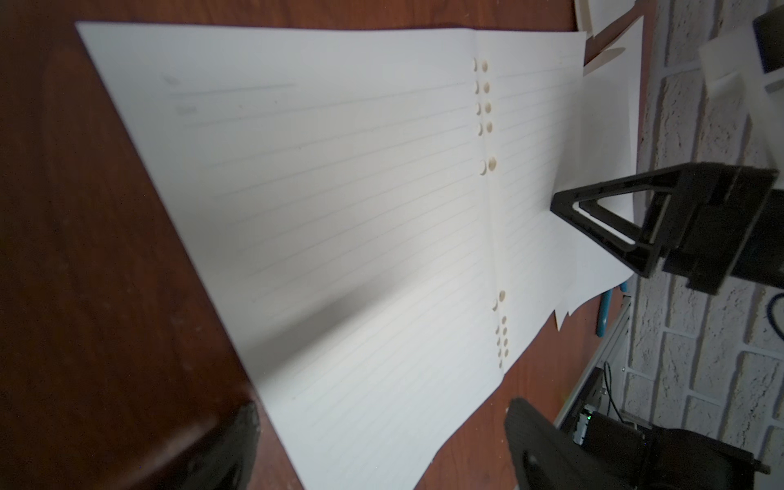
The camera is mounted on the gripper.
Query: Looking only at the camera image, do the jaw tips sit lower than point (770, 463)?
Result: no
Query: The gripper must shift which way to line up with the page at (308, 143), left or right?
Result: left
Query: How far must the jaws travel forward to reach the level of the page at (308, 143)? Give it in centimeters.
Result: 3.7
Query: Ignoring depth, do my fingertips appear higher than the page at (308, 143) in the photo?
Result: no
